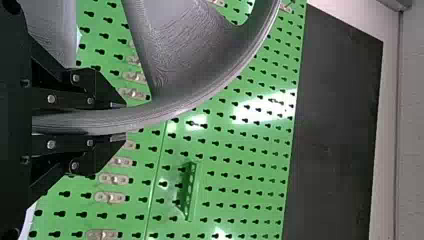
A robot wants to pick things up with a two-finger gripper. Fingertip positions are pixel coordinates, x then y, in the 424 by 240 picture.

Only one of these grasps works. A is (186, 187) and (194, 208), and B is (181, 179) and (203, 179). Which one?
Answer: B

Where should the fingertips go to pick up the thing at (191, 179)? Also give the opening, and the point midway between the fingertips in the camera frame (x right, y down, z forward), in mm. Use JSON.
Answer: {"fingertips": [[179, 202], [201, 193]], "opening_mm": 69, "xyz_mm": [-66, 224, 637]}

